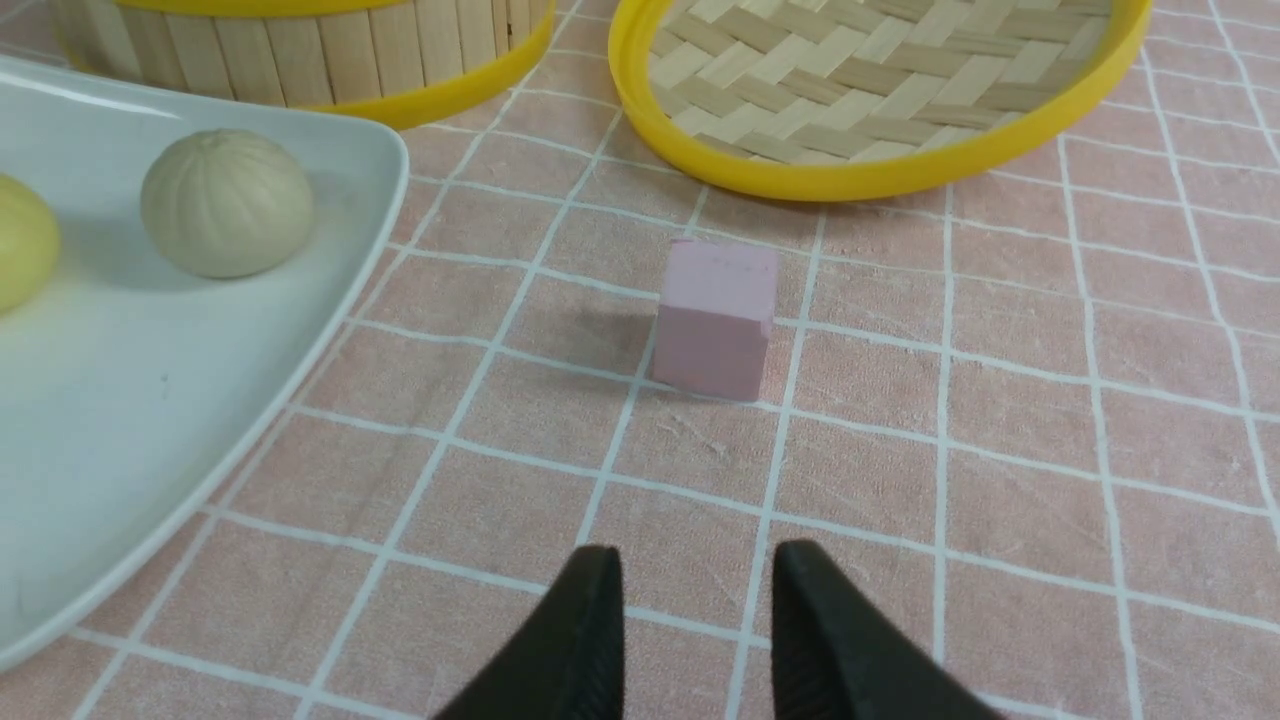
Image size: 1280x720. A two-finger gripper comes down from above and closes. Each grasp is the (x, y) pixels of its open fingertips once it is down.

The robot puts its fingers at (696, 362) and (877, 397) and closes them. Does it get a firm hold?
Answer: No

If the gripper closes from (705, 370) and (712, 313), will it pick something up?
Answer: No

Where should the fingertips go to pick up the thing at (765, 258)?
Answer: [[625, 328], [799, 355]]

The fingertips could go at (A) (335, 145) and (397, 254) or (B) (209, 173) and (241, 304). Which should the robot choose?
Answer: B

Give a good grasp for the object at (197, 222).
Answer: [[169, 317], [300, 155]]

